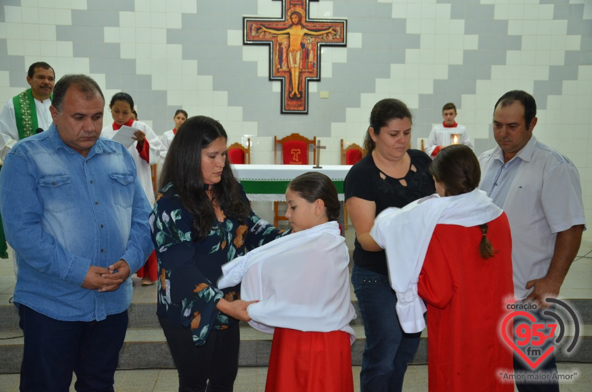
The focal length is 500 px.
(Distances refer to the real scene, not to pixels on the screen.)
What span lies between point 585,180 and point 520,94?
591cm

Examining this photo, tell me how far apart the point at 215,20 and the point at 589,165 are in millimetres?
5657

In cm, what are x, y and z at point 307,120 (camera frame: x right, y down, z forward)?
(16, -109, 717)

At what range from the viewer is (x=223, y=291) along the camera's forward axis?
176cm

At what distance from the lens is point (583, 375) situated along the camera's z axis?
123 inches

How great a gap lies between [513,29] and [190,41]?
4584 millimetres

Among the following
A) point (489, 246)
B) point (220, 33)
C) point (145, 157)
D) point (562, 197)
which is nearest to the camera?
point (489, 246)

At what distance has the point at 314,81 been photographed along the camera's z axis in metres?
7.12

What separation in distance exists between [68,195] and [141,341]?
1.71m

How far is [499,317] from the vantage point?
5.77 feet

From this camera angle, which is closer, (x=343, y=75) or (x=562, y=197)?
(x=562, y=197)

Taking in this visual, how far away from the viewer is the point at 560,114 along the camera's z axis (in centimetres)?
715

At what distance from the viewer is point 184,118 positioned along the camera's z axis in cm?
651

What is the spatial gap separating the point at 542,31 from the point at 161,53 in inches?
213

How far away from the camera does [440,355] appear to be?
5.87 feet

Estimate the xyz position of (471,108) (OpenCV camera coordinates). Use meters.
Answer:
(2.54, -1.26, 7.23)

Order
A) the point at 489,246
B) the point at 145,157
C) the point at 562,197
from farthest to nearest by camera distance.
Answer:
the point at 145,157, the point at 562,197, the point at 489,246

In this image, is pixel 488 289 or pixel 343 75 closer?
pixel 488 289

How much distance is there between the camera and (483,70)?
7191 mm

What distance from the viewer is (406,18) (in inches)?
279

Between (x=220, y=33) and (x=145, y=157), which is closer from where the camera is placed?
(x=145, y=157)

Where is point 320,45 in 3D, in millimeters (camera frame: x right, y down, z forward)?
(354, -2122, 7062)

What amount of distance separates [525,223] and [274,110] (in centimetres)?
537
